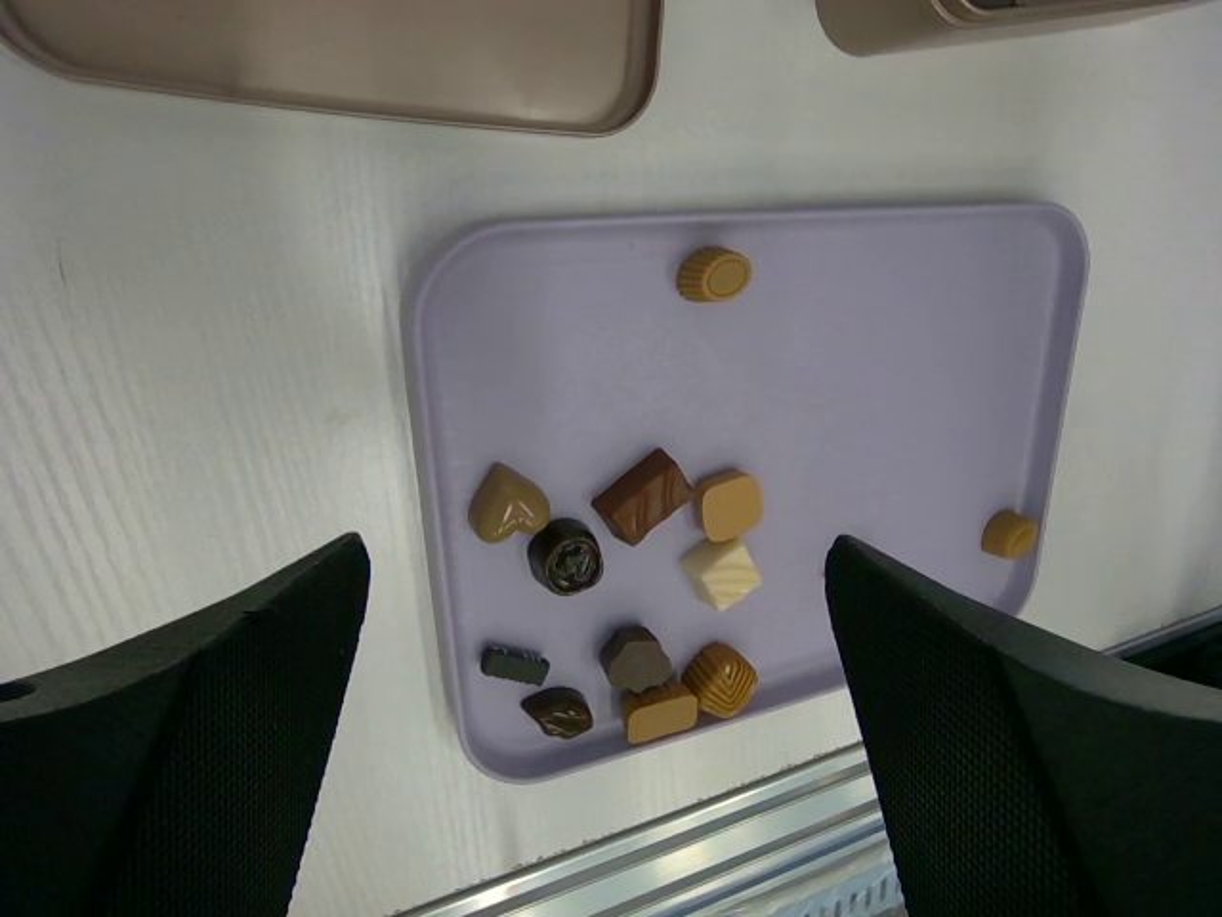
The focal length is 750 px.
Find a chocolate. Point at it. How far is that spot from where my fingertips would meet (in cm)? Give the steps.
Where the fingertips would meet: at (595, 554), depth ≈ 14.9 cm
Chocolate: at (652, 488), depth ≈ 28.3 cm
Ahead = object depth − fingertip depth = 28.3 − 14.9 = 13.4 cm
Right of the fingertips ≈ 1.8 cm
Down from the fingertips ≈ -0.9 cm
Total distance = √(ahead² + right² + down²) = √(13.4² + 1.8² + (-0.9)²) = 13.6 cm
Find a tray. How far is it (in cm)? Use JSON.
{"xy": [884, 373], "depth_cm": 32.7}
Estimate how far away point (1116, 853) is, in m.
0.07
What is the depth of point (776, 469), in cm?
32.0
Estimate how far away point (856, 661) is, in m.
0.13
